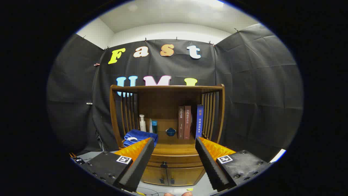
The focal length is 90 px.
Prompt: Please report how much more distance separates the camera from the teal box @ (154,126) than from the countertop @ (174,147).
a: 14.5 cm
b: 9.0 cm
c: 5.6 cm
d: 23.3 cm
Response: a

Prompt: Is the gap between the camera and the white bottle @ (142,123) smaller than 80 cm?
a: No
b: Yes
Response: b

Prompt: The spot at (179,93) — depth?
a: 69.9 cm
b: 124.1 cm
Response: a

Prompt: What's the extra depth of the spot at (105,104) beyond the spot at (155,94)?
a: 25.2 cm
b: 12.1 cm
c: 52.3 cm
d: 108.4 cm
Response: a

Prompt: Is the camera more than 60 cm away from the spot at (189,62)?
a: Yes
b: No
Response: a

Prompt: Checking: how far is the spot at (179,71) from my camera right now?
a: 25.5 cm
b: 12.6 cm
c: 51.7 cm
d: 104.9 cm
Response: d

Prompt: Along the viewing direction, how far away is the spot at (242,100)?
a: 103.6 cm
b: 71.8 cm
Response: b

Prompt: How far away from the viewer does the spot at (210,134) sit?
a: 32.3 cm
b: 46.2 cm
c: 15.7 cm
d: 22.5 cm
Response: b

